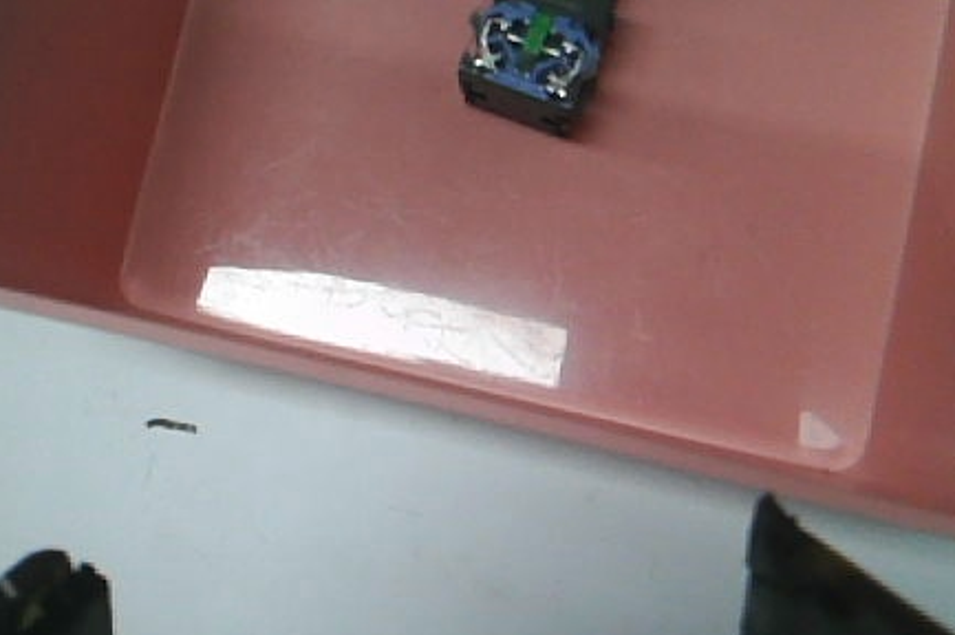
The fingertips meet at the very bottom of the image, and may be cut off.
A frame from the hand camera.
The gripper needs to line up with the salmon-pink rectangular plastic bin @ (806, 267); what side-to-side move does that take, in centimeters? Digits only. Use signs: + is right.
+11.0
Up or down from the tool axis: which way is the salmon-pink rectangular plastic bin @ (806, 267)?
down
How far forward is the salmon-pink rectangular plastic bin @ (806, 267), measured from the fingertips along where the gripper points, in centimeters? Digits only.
19.7
